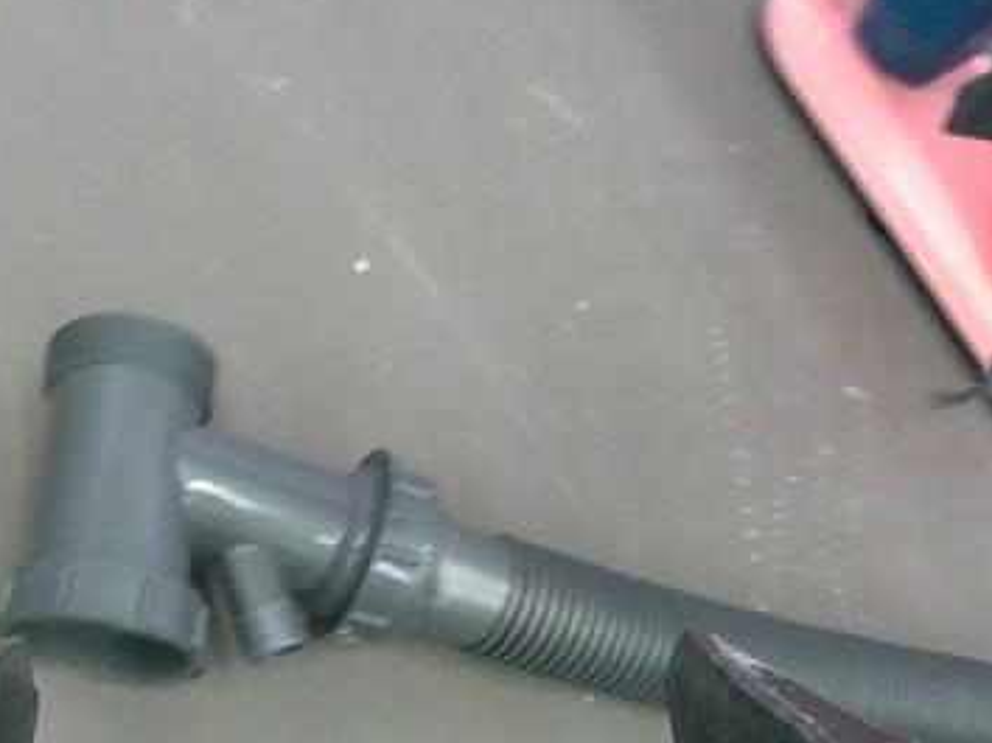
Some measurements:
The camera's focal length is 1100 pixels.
Question: Relative to the gripper, how far over to the left or right is the black ribbed flexible hose at pixel (x=589, y=626)?
A) right: 8.6 cm B) left: 8.6 cm
Answer: A

Question: side-to-side offset of the dark grey angled branch fitting at pixel (x=152, y=494) from fingertips
A) right: 5.9 cm B) left: 5.9 cm
Answer: B

Question: I need the approach-axis distance from the fingertips to the black ribbed flexible hose at pixel (x=589, y=626).
A) 8.1 cm B) 24.5 cm C) 4.7 cm D) 14.1 cm
Answer: D

